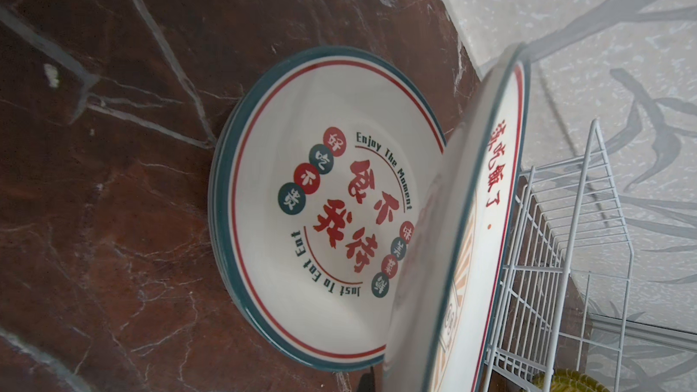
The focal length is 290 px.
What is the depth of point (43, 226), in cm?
12.3
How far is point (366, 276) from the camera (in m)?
0.214
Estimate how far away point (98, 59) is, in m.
0.133
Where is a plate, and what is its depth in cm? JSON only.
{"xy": [331, 146], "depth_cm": 19.0}
